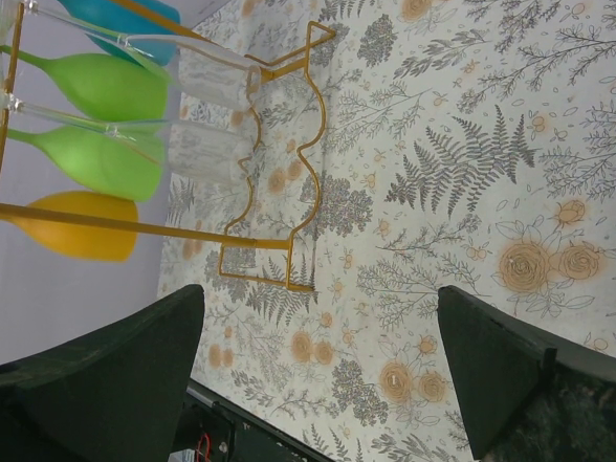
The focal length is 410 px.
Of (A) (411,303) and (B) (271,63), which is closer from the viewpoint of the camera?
(A) (411,303)

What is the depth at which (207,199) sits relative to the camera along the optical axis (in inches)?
29.86

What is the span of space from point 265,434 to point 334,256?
0.878 ft

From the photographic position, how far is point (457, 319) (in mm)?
124

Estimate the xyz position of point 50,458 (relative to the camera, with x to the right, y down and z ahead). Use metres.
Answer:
(-0.042, 0.038, 0.068)

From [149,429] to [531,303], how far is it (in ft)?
1.04

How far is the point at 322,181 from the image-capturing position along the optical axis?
21.11 inches

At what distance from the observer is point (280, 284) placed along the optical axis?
56.6 cm

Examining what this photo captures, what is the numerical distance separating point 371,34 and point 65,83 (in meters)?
0.35

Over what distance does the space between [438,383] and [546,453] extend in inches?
13.06

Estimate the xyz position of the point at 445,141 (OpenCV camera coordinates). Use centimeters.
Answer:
(13.8, -8.9, 40.7)

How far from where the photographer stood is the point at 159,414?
0.356ft

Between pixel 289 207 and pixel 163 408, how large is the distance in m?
0.47

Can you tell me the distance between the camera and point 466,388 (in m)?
0.12

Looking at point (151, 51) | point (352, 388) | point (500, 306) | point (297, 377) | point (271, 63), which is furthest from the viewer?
point (271, 63)

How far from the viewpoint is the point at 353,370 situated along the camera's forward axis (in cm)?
45.7

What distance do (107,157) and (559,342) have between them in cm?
44.7

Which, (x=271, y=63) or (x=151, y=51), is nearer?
(x=151, y=51)

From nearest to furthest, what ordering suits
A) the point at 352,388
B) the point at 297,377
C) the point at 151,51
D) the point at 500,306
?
the point at 500,306 < the point at 151,51 < the point at 352,388 < the point at 297,377

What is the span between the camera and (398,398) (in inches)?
16.11

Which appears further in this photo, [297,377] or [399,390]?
[297,377]

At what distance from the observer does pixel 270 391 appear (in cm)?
55.9

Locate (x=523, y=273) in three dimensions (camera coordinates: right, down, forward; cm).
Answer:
(18.1, 3.6, 33.6)
